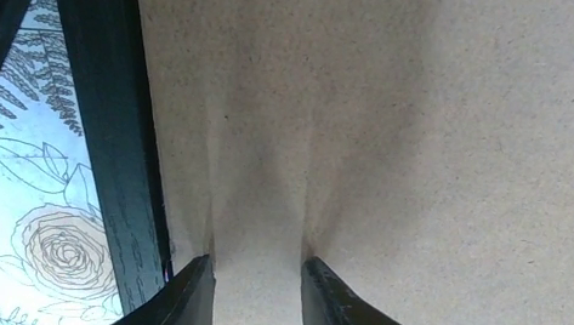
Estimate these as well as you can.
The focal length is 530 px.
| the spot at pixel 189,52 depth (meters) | 0.123 |
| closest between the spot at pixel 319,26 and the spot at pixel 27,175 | spot at pixel 319,26 |
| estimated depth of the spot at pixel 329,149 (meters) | 0.132 |
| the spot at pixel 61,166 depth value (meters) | 0.150 |
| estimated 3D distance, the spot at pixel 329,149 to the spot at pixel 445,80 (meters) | 0.031 |
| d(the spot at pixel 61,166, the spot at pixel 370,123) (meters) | 0.089 |
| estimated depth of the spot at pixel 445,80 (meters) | 0.123 |
